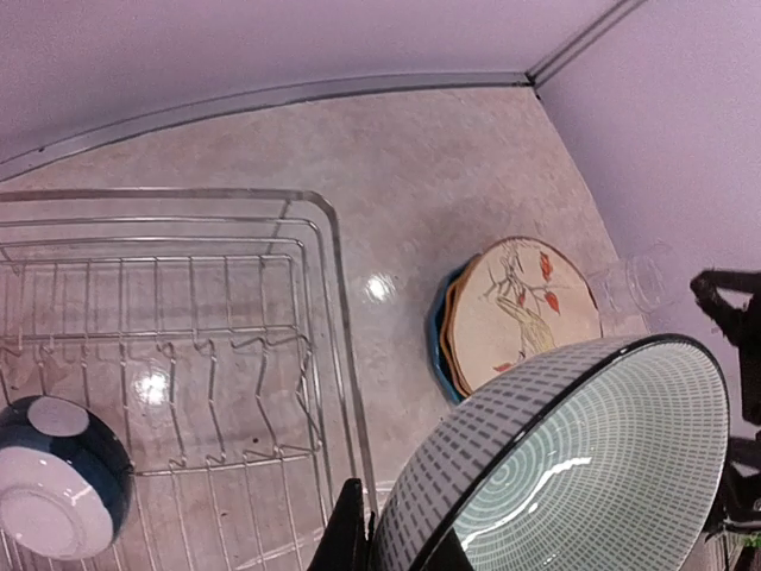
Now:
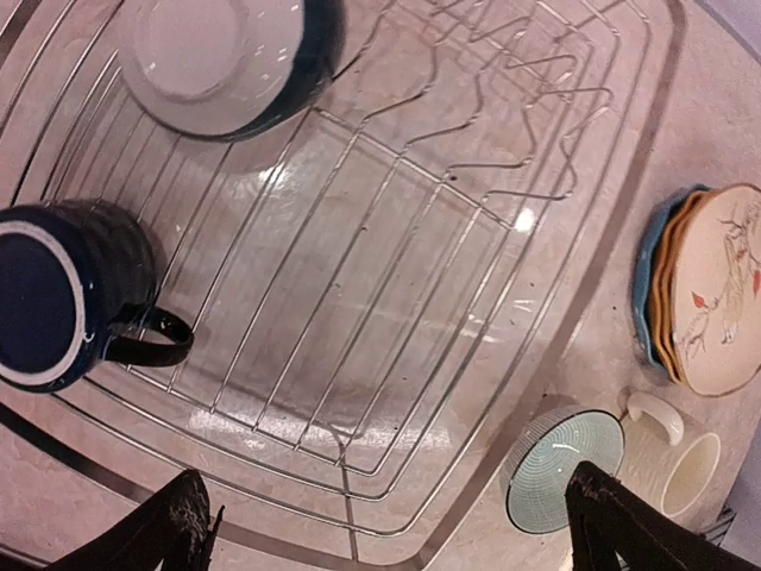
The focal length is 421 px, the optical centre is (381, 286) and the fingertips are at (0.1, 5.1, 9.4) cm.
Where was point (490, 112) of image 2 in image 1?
[249, 372]
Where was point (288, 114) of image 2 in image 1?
[125, 520]
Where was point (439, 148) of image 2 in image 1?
[232, 427]
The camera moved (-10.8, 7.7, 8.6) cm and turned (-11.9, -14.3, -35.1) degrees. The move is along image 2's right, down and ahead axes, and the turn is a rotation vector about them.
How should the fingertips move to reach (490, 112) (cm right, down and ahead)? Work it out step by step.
In image 1: (249, 372)
Lens distortion: too large to triangulate
Estimated depth ≈ 27.9 cm
Right of the camera ≈ 7.8 cm
Down from the camera ≈ -12.5 cm
From the fingertips = (right, down, depth) − fingertips = (7.8, -12.5, 27.9) − (0.1, 5.1, 9.4) = (7.7, -17.6, 18.5) cm
Between the fingers? no
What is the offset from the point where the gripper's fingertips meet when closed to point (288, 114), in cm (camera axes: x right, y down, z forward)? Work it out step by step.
In image 1: (125, 520)
Lens distortion: too large to triangulate
Estimated depth ≈ 17.8 cm
Right of the camera ≈ -4.3 cm
Down from the camera ≈ -7.8 cm
From the fingertips = (right, down, depth) − fingertips = (-4.3, -7.8, 17.8) − (0.1, 5.1, 9.4) = (-4.4, -12.9, 8.4) cm
Between the fingers? no
